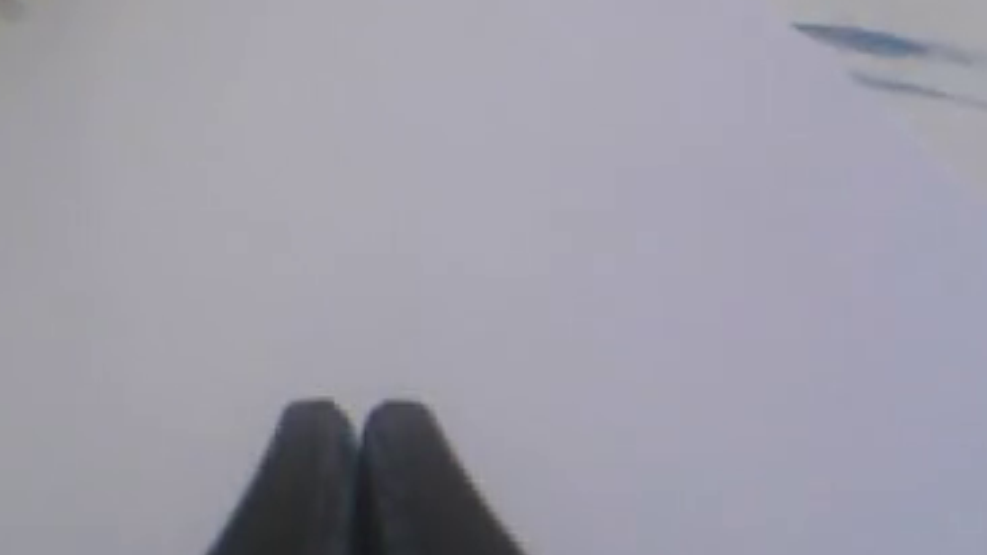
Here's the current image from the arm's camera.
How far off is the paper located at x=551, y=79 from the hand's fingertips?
The paper located at x=551, y=79 lies roughly 13.3 cm from the fingertips.
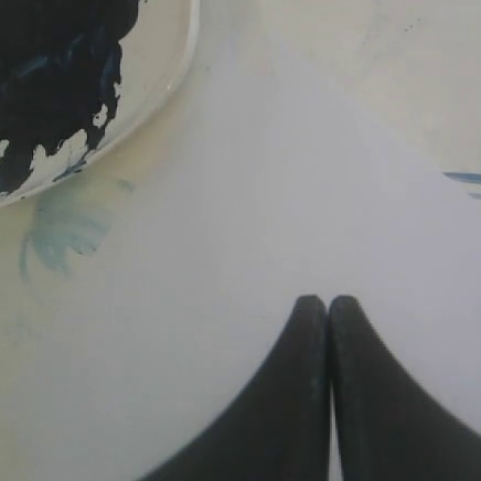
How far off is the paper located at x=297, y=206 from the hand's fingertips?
The paper located at x=297, y=206 lies roughly 11.7 cm from the fingertips.
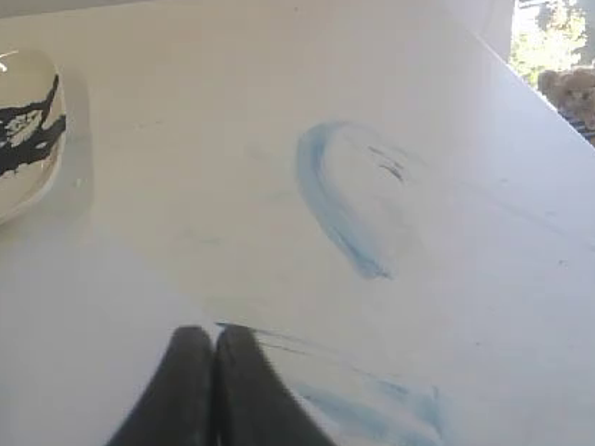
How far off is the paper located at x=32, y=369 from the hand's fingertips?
The paper located at x=32, y=369 lies roughly 21.6 cm from the fingertips.
